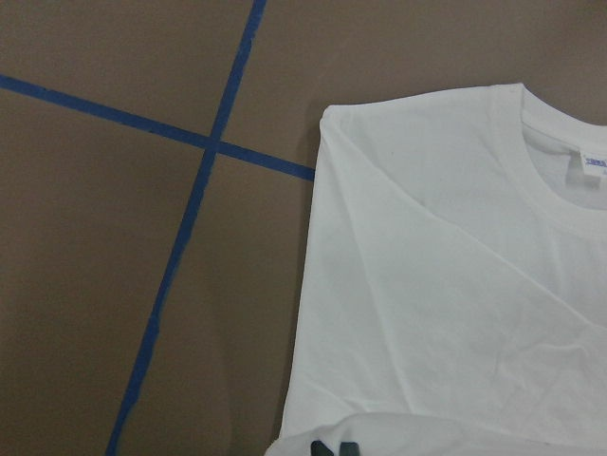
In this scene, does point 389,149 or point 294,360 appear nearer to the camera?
point 294,360

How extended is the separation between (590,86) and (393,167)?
200 mm

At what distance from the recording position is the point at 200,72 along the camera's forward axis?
351 millimetres

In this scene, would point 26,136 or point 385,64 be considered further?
point 385,64

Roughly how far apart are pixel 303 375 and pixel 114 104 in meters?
0.252

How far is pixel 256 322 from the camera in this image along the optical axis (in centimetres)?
33.2

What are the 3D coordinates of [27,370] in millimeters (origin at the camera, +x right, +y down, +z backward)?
(-196, 99, -311)

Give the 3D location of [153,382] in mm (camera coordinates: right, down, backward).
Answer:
(-109, 109, -318)

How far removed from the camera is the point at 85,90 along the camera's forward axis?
339 millimetres

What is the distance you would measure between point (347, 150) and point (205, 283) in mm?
153

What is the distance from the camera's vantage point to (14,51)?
1.106ft

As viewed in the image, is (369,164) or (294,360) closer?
(294,360)

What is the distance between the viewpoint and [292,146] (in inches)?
13.84

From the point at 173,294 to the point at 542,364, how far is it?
0.292m

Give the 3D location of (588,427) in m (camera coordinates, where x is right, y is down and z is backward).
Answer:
(0.224, 0.155, -0.345)

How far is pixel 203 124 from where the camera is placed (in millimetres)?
346

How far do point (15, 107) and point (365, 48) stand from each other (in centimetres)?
27.8

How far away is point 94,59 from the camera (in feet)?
1.127

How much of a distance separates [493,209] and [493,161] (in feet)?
0.135

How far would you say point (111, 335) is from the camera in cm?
31.9

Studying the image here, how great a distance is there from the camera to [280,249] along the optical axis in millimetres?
341
